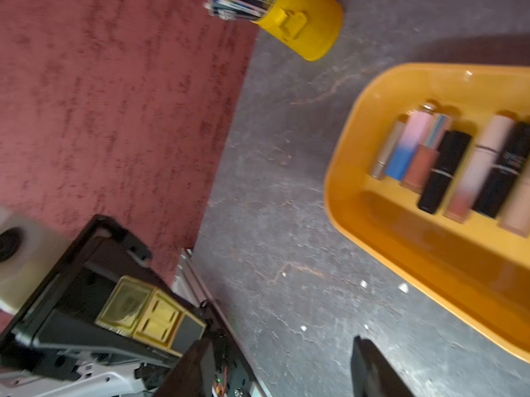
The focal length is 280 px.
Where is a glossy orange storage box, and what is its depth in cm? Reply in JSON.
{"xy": [496, 276], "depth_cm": 23.6}
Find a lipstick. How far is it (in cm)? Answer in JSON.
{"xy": [491, 141], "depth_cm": 24.1}
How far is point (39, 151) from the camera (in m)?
0.546
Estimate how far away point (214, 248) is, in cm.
63.8
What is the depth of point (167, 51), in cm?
61.6
